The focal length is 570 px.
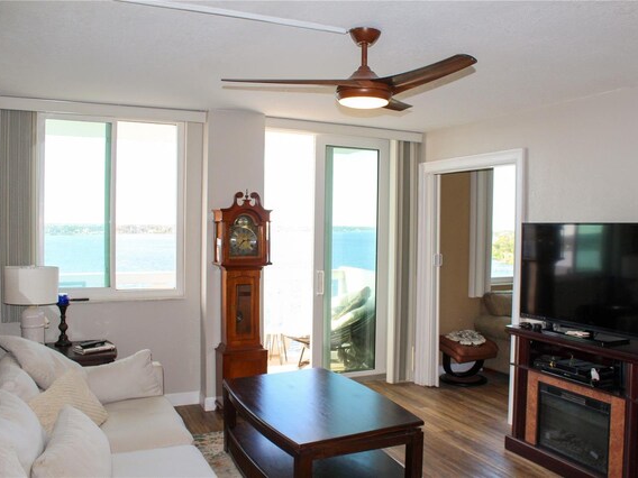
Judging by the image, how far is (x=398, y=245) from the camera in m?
5.45

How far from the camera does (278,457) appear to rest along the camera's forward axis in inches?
123

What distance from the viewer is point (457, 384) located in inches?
213

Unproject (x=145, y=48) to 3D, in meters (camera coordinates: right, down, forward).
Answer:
(-0.89, -0.98, 2.96)

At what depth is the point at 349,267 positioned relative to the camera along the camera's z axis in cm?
544

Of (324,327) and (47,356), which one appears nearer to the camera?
(47,356)

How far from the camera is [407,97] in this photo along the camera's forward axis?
391 centimetres

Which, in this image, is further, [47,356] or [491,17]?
[47,356]

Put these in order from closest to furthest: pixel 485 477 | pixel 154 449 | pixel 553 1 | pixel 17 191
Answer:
pixel 553 1 < pixel 154 449 < pixel 485 477 < pixel 17 191

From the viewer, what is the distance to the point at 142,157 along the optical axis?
4695 millimetres

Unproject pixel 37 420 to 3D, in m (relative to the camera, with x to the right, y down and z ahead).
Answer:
(-1.18, 0.76, 2.44)

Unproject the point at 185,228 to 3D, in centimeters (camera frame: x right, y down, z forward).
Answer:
(-110, -9, 477)

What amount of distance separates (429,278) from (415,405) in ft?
3.92

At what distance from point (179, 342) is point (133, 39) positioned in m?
2.69

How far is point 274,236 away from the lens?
6.06 m

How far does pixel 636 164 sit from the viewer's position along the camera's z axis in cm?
350

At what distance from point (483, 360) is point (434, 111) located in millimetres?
2627

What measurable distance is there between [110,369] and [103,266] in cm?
132

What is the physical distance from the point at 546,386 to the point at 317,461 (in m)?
1.58

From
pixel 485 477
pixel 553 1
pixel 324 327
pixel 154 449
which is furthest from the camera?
pixel 324 327

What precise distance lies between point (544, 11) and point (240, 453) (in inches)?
107

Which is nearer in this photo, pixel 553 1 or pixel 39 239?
pixel 553 1

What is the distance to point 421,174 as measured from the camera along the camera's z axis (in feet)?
17.8
